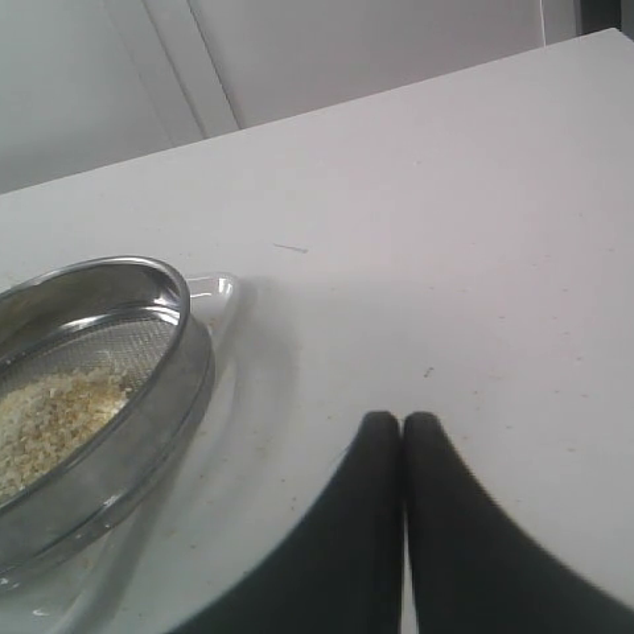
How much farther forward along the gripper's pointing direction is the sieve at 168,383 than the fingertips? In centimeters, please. Estimated 18.1 cm.
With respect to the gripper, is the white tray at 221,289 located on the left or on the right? Left, I think.
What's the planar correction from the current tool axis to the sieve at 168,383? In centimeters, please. To line the gripper up with the sieve at 168,383 in its own frame, it should move 10.6 cm left and 7.9 cm down.
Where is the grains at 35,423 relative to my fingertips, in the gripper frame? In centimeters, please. You'd move 18.8 cm left, 11.5 cm down and 20.5 cm forward.
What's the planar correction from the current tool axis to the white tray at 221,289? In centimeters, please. Shift 11.5 cm left and 8.4 cm down.
